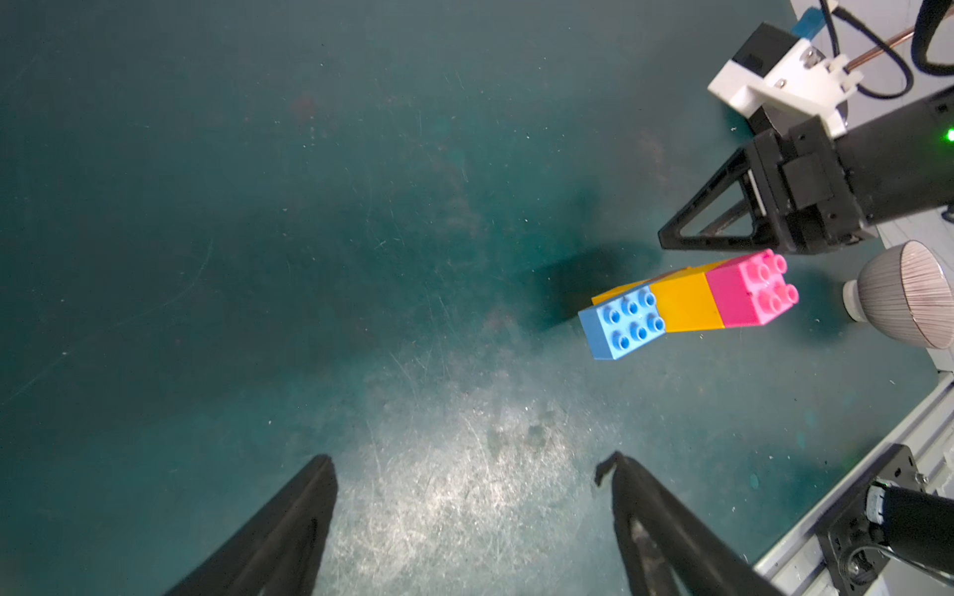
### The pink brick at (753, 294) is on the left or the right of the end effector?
right

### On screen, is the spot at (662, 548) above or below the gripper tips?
below

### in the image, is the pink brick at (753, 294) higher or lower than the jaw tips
higher

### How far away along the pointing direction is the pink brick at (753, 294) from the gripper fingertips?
88 millimeters

